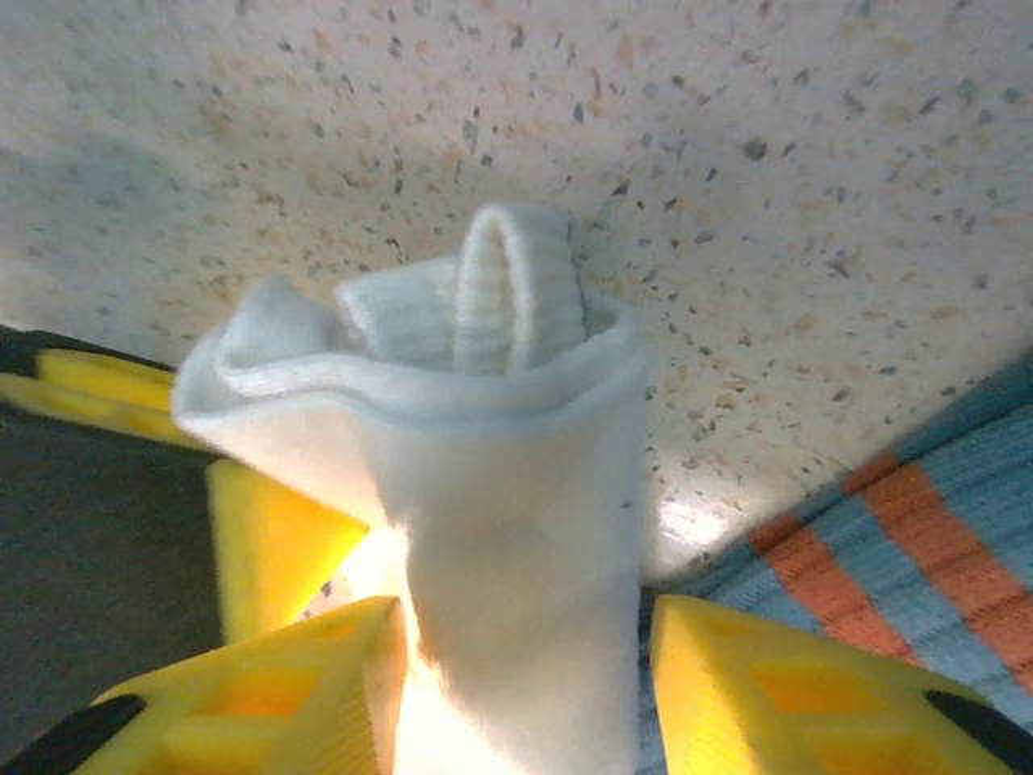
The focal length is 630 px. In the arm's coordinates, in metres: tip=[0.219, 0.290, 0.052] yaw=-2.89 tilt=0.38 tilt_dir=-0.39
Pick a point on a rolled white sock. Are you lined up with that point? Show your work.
Rolled white sock: at (485, 485)
Spot straight below the gripper: (550, 586)
Offset right in the picture ≈ -0.007 m
Offset up in the picture ≈ 0.019 m
Picture right, in the arm's axes = (cos(yaw), sin(yaw)) = (cos(-2.89), sin(-2.89)) = (-0.969, -0.249)
Picture up, in the arm's axes = (-sin(yaw), cos(yaw)) = (0.249, -0.969)
Move = offset right * picture right + offset up * picture up = -0.007 * (-0.969, -0.249) + 0.019 * (0.249, -0.969) = (0.012, -0.017) m
New position = tip + move = (0.219, 0.290) + (0.012, -0.017) = (0.231, 0.273) m
Distance to move = sqrt(0.012^2 + (-0.017)^2) = 0.021 m
Lined up (within 0.02 m)? 0.021 >= 0.02, so no
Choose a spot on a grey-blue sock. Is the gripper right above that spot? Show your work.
Grey-blue sock: at (936, 541)
Spot straight below the gripper: (550, 586)
Offset right in the picture ≈ 0.061 m
Offset up in the picture ≈ 0.007 m
Picture right, in the arm's axes = (cos(yaw), sin(yaw)) = (cos(-2.89), sin(-2.89)) = (-0.969, -0.249)
Picture up, in the arm's axes = (-sin(yaw), cos(yaw)) = (0.249, -0.969)
Move = offset right * picture right + offset up * picture up = 0.061 * (-0.969, -0.249) + 0.007 * (0.249, -0.969) = (-0.057, -0.022) m
New position = tip + move = (0.219, 0.290) + (-0.057, -0.022) = (0.162, 0.268) m
Distance to move = sqrt((-0.057)^2 + (-0.022)^2) = 0.061 m
Lined up (within 0.02 m)? 0.061 >= 0.02, so no
